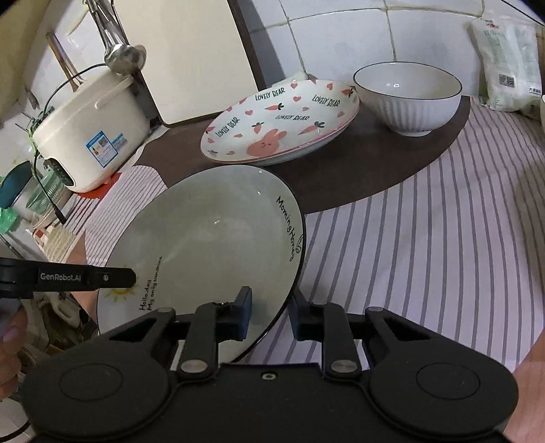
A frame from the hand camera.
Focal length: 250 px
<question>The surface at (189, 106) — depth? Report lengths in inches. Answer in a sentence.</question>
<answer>The depth of the surface at (189, 106) is 16.9 in.</answer>
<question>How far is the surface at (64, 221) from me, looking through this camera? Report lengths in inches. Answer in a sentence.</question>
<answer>The depth of the surface at (64, 221) is 17.4 in.</answer>
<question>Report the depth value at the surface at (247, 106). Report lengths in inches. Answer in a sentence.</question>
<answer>The distance from the camera to the surface at (247, 106) comes out to 13.4 in.</answer>
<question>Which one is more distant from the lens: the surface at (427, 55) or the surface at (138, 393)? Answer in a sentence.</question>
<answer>Of the surface at (427, 55) and the surface at (138, 393), the more distant from the viewpoint is the surface at (427, 55).</answer>
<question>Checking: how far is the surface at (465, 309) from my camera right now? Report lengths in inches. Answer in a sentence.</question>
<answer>The camera sees the surface at (465, 309) at a depth of 4.8 in.</answer>
